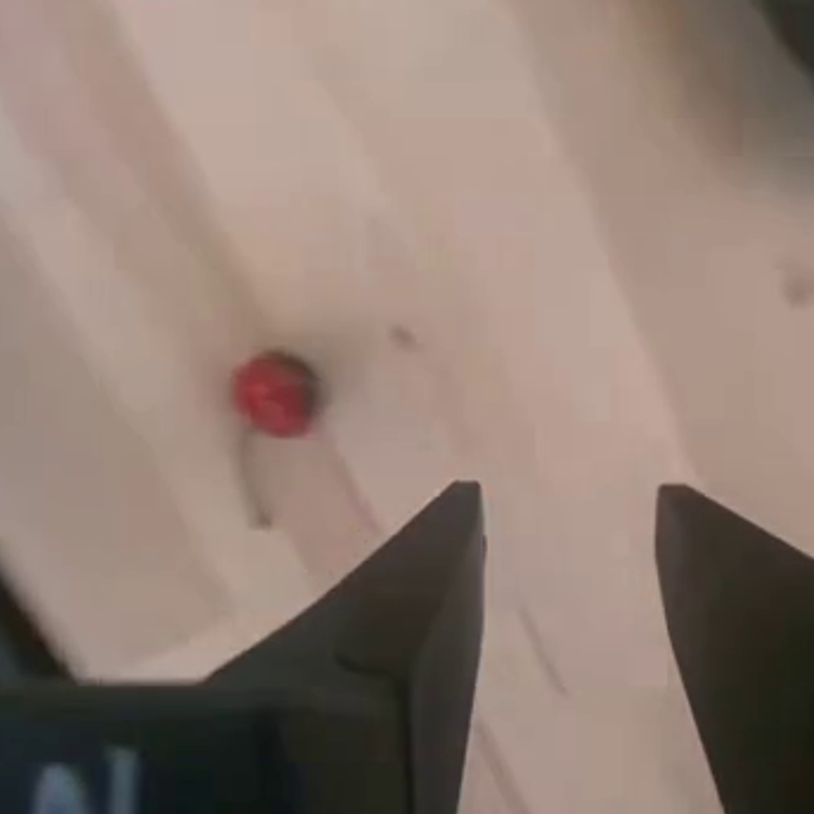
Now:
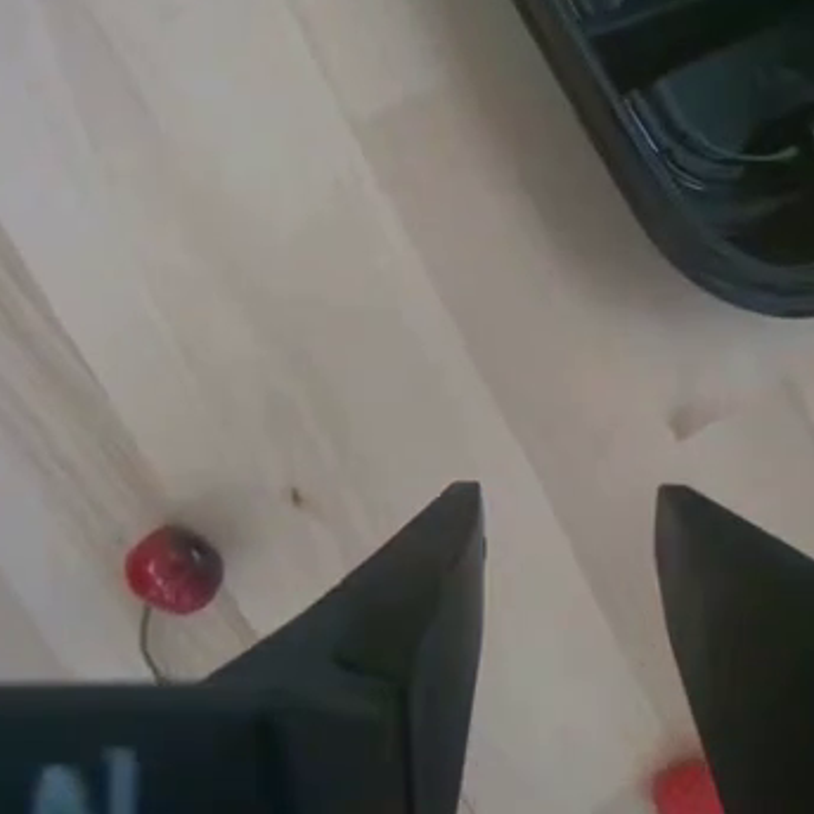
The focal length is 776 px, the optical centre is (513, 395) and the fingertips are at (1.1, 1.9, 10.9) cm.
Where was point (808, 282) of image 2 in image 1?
out of view
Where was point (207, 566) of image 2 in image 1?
[310, 392]
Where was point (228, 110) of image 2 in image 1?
out of view
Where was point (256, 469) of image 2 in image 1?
[363, 301]
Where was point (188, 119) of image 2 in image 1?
out of view
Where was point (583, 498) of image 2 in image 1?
[689, 365]
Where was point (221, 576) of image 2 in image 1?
[322, 403]
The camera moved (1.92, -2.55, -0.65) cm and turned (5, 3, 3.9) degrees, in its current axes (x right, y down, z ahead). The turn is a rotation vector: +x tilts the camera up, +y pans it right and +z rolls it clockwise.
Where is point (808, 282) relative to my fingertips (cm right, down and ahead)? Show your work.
Same point in image 1: out of view, so can't triangulate
Depth by eye ~ 20.5 cm
Right of the camera = (x - centre x) * depth / focal length = (808 - 513) * 20.5 / 776 = 7.8 cm
Down from the camera = (y - centre y) * depth / focal length = (282 - 395) * 20.5 / 776 = -3.0 cm
From the fingertips = (right, down, depth) - fingertips = (7.8, -3.0, 20.5) - (1.1, 1.9, 10.9) = (6.7, -4.9, 9.6) cm
If I closed now, would that point be between the fingertips? no
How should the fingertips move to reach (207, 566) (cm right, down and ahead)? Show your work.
Same point in image 1: (310, 392)
Lens distortion: small
Corrected for the turn = (310, 392) rotated by (-5, -3, -3.9) degrees = (268, 476)
Disparity in y = 476 - 566 = -90 px
Pixels from centre = 476 - 395 = 81 px
Depth = (focal length * move down - pixels from centre * move ahead) / disparity = (776 * (-2.55) - 81 * (-0.65)) / (-90) = (-1978.8 - (-52.65)) / (-90) = -1926.15 / (-90) = 21.4 cm
Right of the camera = (x - centre x) * depth / focal length = (207 - 513) * 21.4 / 776 = -8.4 cm
Down from the camera = (y - centre y) * depth / focal length = (566 - 395) * 21.4 / 776 = 4.7 cm
From the fingertips = (right, down, depth) - fingertips = (-8.4, 4.7, 21.4) - (1.1, 1.9, 10.9) = (-9.5, 2.8, 10.5) cm
If I closed now, would that point be between the fingertips? no
